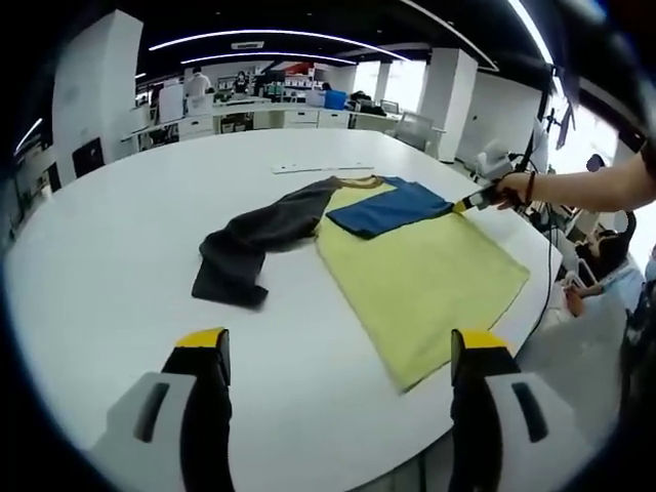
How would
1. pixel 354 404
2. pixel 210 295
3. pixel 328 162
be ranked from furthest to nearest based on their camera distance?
1. pixel 328 162
2. pixel 210 295
3. pixel 354 404

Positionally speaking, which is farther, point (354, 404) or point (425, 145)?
point (425, 145)

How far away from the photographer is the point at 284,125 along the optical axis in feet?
6.736

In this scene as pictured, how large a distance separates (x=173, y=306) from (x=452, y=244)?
1.472 ft

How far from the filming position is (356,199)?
430mm

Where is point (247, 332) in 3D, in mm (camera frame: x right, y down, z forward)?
(-93, 93, 198)

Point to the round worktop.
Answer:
[122, 257]

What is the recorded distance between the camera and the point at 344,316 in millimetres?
231

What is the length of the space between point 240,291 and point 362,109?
2.853 m

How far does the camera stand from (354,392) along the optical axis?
164mm

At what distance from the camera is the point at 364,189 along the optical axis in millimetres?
474

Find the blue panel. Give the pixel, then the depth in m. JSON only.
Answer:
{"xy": [390, 207], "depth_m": 0.415}

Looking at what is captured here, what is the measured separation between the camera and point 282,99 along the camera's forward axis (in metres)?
4.515

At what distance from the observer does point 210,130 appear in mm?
1711

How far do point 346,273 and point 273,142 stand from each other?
2.168 feet

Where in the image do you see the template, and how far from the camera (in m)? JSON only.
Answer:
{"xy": [323, 168], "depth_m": 0.557}

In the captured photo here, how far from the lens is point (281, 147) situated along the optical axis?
68.7 cm

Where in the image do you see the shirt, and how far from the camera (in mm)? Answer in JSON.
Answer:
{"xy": [251, 246], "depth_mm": 277}

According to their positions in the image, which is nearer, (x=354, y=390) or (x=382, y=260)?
(x=354, y=390)

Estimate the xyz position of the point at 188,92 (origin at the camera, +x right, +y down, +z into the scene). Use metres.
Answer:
(-1.601, -1.611, 1.472)

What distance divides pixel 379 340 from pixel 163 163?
83.4cm
